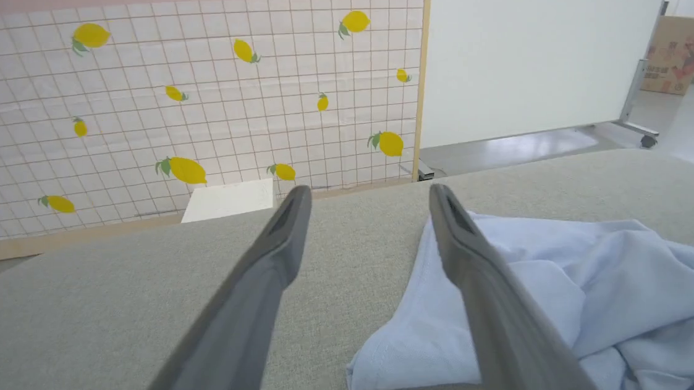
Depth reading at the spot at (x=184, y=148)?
around 810 millimetres
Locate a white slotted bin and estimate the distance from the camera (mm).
I don't see any white slotted bin in this image.
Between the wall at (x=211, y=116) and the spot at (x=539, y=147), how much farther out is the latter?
around 529 millimetres
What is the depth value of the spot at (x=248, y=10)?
around 671 millimetres
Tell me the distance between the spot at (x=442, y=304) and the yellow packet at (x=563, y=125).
The camera can't see the yellow packet from here.
